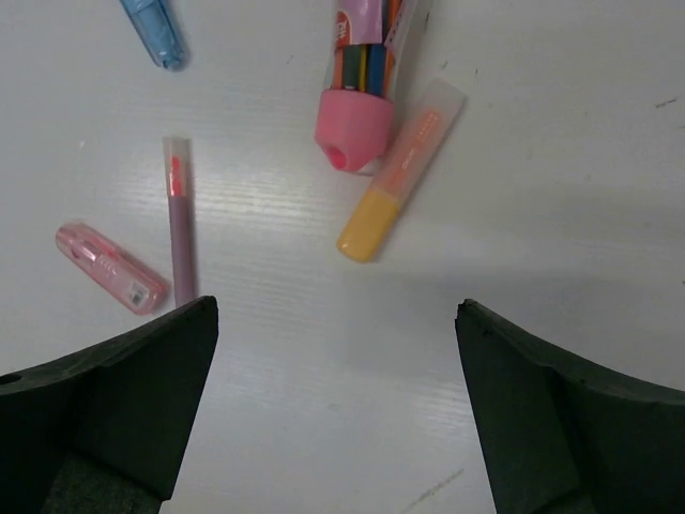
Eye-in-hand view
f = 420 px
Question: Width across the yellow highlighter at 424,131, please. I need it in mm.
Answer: 23

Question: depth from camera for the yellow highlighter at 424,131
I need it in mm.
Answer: 252

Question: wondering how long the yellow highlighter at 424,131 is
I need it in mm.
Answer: 121

